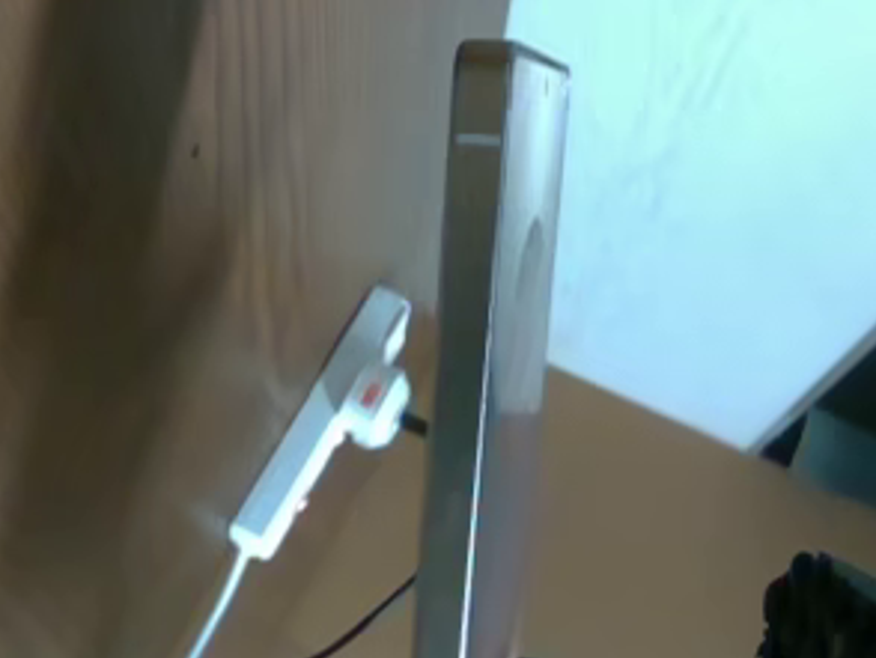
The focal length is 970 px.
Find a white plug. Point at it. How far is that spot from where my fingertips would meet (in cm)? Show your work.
Where the fingertips would meet: at (306, 609), depth: about 9.5 cm
White plug: at (353, 409), depth: about 64.9 cm
Forward = object depth - fingertip depth = 64.9 - 9.5 = 55.4 cm
Right of the fingertips: about 2.5 cm
Down from the fingertips: about 6.2 cm
Straight-line distance = sqrt(forward^2 + right^2 + down^2) = sqrt(55.4^2 + 2.5^2 + 6.2^2) = 55.8 cm
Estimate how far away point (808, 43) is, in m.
0.61
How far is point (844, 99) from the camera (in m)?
0.63
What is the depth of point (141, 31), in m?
0.28
